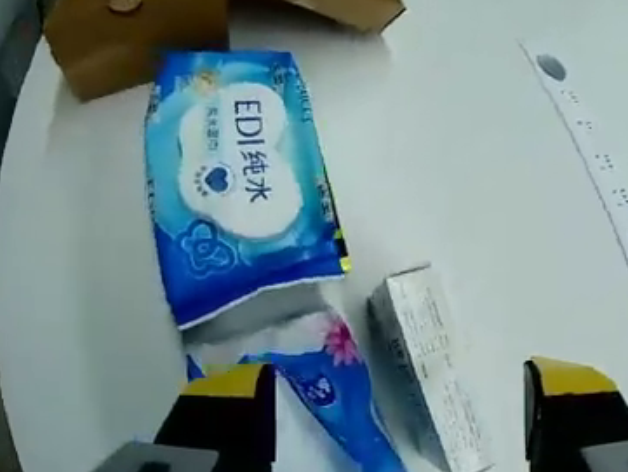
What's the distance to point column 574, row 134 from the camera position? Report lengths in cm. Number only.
29.1
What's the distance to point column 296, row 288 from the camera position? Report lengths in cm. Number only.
23.9
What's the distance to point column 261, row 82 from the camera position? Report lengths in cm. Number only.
24.2
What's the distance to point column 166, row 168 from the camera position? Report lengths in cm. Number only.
21.2
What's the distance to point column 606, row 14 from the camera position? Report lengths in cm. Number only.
38.5
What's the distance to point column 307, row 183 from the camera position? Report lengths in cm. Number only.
22.1
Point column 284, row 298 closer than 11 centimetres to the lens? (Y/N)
N
